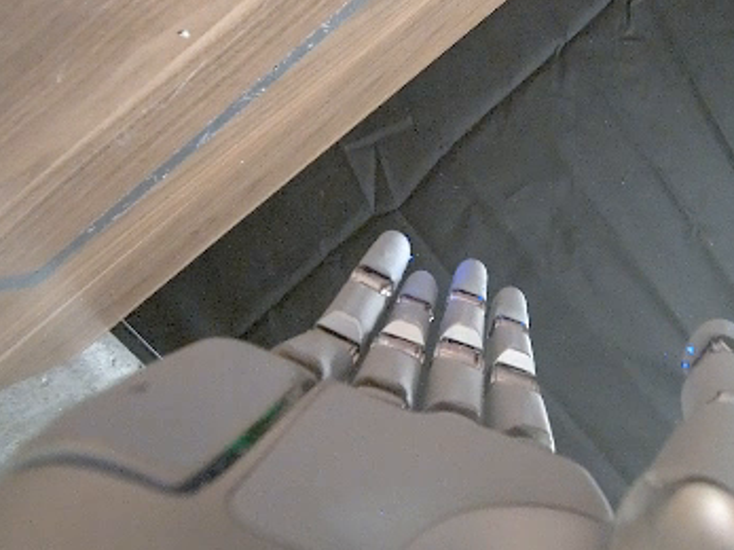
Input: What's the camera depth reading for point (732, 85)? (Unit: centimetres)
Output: 51cm
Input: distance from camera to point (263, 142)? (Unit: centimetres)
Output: 47cm
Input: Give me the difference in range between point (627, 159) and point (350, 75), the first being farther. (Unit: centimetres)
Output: 9cm
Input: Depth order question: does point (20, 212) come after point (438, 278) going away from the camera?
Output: no
